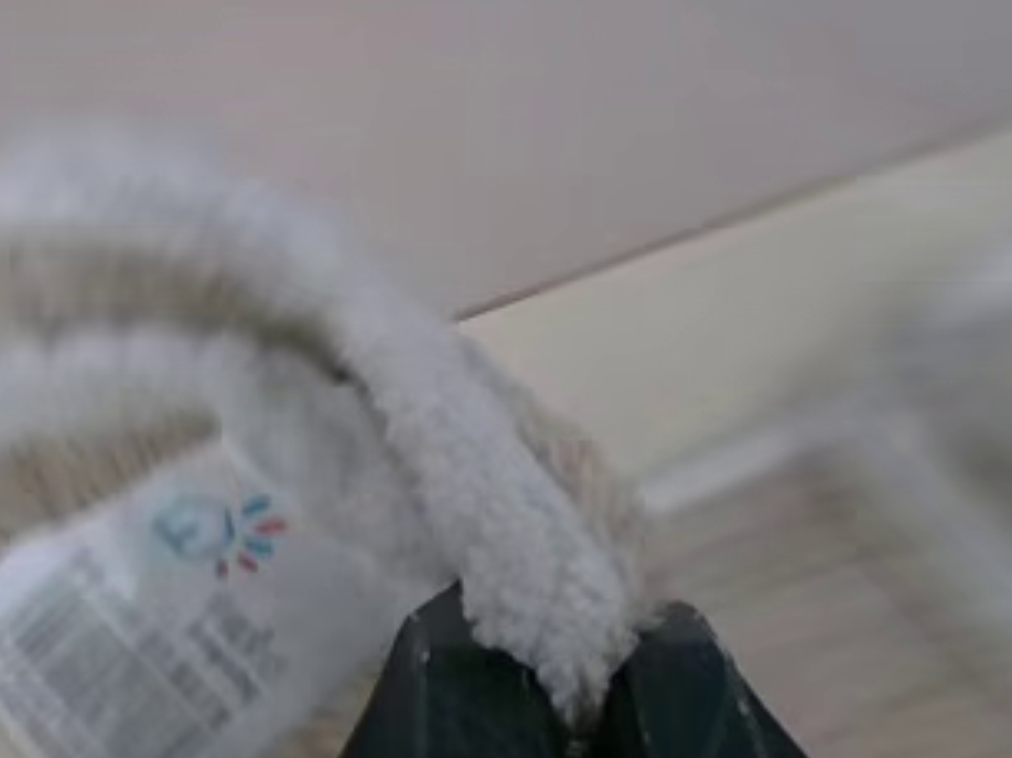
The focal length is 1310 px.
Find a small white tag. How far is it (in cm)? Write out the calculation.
Location: (143, 640)
Opposite edges: (76, 518), (268, 745)
Size in the image = sqrt((268 - 76)**2 + (745 - 518)**2) = 297 px
True size ~ 2.7 cm
Distance from the camera = focal length * true size / size in the image = 1310 * 2.7 / 297 = 11.9 cm
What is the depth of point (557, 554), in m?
0.082
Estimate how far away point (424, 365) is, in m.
0.094
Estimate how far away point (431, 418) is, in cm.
9.0
